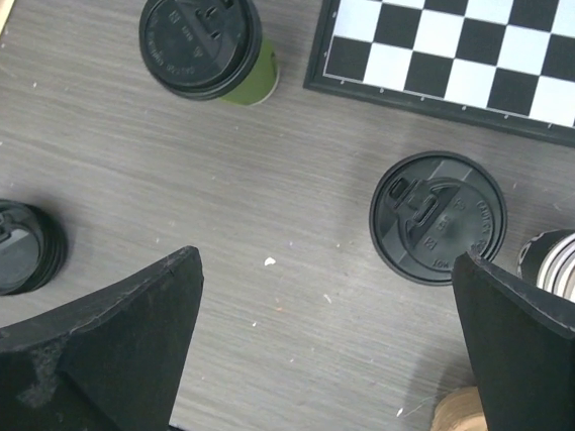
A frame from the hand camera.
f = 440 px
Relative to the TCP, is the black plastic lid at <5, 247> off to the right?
no

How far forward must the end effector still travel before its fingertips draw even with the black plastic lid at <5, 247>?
Around 156 mm forward.

